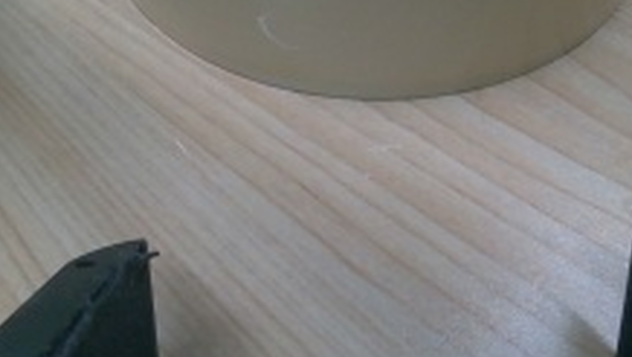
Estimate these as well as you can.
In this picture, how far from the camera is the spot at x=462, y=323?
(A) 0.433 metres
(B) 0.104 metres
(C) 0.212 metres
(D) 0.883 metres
B
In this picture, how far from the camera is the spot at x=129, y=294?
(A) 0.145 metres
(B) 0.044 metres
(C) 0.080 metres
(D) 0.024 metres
C
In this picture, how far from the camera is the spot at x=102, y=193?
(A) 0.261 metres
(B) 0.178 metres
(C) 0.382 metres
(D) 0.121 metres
D
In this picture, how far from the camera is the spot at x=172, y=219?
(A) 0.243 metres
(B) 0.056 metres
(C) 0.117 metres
C
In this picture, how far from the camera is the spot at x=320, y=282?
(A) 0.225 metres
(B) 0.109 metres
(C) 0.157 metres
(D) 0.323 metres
B
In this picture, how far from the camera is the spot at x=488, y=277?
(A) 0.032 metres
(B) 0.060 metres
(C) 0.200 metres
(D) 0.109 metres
D
